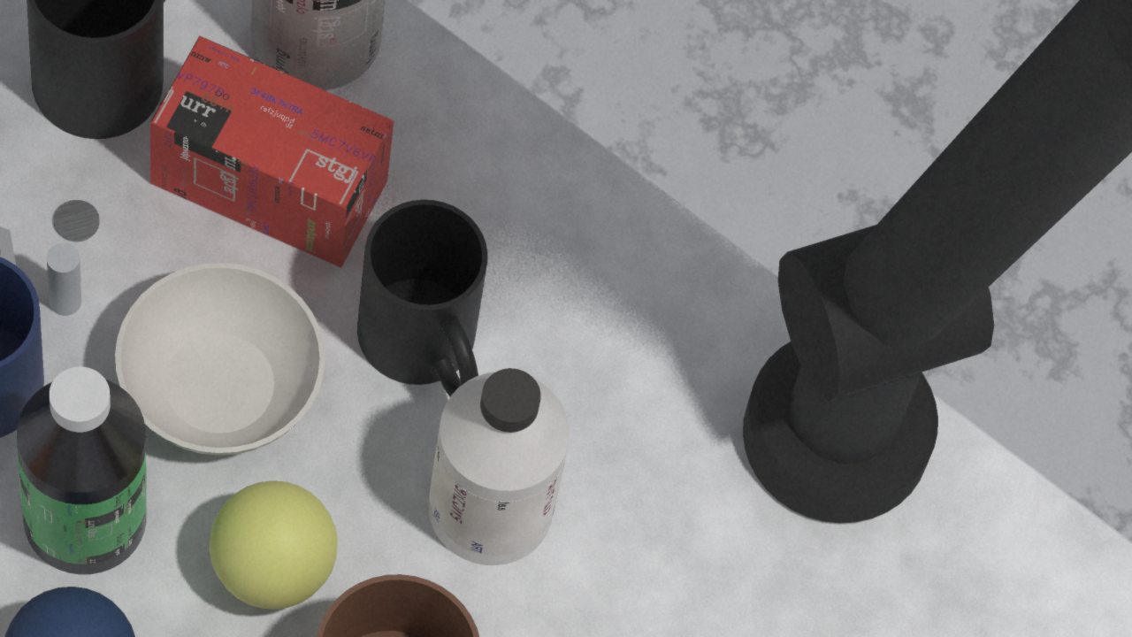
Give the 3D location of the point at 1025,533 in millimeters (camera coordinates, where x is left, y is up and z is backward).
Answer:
(-250, -117, -2247)

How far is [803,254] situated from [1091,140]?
1.252ft

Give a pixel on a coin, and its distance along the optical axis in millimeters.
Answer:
(76, 220), 2275 millimeters

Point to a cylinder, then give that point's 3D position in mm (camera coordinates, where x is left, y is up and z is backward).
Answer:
(64, 279), at (268, 21, -2211)

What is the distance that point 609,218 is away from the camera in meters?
2.31

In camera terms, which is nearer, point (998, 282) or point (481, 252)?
point (481, 252)

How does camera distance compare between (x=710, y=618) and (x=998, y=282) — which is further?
(x=998, y=282)

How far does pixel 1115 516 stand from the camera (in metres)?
3.11

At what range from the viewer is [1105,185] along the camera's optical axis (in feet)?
10.62

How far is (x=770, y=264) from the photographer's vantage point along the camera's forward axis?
3.18 meters

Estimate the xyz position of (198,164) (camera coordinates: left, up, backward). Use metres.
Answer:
(0.199, 0.084, -2.243)

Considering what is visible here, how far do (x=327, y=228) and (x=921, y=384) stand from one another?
33.3 cm

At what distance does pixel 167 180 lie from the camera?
2.28 metres

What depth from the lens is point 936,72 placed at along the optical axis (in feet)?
10.71

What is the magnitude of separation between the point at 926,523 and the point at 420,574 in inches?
10.92

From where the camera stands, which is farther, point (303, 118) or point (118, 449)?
point (303, 118)

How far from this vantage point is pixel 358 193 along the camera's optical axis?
2229 millimetres

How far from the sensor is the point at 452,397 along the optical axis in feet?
7.01

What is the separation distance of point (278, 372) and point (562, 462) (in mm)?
193
